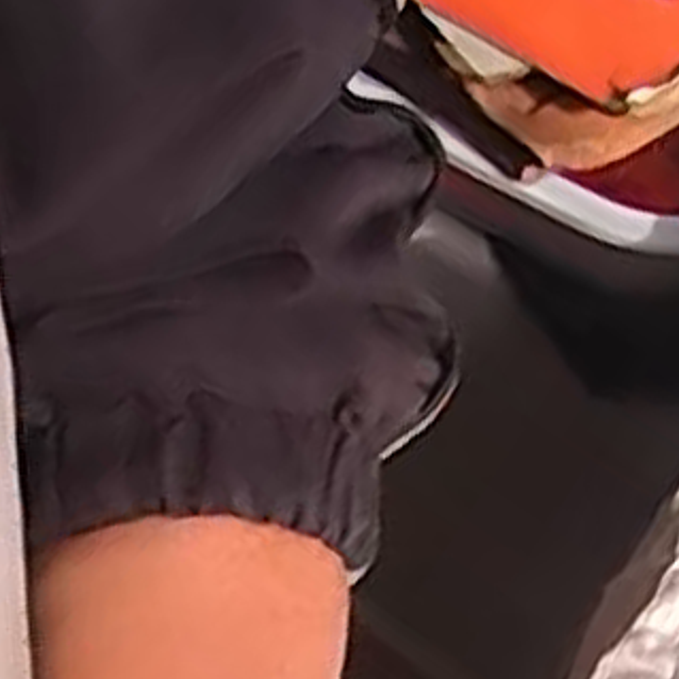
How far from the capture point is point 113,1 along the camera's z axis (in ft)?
0.76

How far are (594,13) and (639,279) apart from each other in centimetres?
11.8

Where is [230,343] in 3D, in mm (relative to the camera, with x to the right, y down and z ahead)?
(-21, 1, 287)

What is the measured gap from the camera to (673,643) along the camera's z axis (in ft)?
1.20

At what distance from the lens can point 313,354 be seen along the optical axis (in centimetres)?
28.9

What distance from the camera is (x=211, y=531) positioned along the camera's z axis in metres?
0.28

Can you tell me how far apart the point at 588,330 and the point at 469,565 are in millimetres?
168

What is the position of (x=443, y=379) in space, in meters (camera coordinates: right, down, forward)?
(0.023, 0.009, 0.327)

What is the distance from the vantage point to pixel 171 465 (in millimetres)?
288

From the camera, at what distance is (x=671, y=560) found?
389 mm

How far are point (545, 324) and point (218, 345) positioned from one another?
0.40 m

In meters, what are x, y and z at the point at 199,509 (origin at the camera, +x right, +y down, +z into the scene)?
(-0.026, 0.032, 0.285)

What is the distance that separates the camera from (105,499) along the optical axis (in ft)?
0.94

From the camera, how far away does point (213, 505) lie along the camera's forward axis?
0.28 metres

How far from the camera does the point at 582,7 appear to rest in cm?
63.1

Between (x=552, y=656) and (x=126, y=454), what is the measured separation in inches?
19.83
